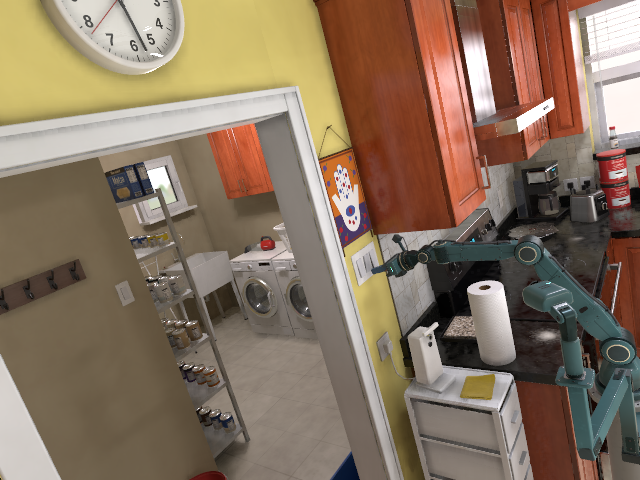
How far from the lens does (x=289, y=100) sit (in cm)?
135.3

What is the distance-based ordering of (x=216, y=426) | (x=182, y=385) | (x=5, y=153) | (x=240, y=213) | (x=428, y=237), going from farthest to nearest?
(x=240, y=213) → (x=216, y=426) → (x=182, y=385) → (x=428, y=237) → (x=5, y=153)

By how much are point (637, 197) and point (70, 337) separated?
3394mm

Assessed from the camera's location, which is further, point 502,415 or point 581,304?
point 502,415

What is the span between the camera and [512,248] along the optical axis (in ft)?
4.343

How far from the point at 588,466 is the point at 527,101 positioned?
1758mm

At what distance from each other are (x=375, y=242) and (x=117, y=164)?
395.6cm

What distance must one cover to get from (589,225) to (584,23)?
1316 millimetres

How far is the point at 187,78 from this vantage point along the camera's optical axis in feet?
3.573

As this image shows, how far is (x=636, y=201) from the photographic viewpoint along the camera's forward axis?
286.8 centimetres

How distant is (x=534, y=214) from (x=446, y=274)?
141.9 centimetres

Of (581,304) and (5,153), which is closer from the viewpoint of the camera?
(5,153)

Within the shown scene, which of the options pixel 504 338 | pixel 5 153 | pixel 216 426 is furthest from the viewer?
pixel 216 426

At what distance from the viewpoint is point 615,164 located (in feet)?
9.040

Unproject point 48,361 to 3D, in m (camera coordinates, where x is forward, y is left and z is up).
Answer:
(1.996, 1.213, -0.543)

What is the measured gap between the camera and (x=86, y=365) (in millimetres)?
2121

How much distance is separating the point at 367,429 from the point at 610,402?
0.856 metres

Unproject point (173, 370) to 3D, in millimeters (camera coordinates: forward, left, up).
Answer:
(2479, 813, -724)

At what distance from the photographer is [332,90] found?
1.564m

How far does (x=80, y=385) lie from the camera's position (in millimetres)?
2094

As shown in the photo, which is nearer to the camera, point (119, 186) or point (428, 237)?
point (428, 237)

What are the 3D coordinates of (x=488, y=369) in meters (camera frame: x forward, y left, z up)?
(1.607, -0.606, -0.466)

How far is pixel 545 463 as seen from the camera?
1.657 metres
